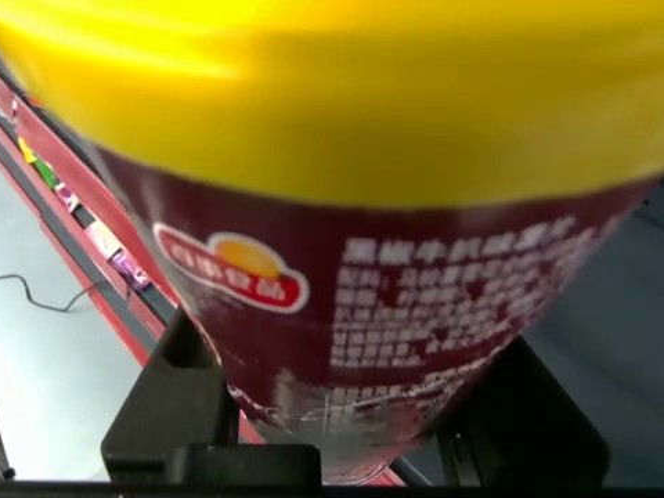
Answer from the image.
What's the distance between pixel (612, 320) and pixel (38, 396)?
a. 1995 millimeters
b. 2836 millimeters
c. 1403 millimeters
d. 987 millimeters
c
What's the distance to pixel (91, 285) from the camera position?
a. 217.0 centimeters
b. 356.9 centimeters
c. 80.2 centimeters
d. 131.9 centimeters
d
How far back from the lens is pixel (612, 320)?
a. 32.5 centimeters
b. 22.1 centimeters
a
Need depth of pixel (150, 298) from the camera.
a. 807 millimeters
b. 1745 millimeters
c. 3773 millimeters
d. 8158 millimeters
a
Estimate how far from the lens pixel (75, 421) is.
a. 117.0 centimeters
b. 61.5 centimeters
a
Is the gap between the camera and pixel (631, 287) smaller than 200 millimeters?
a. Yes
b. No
b
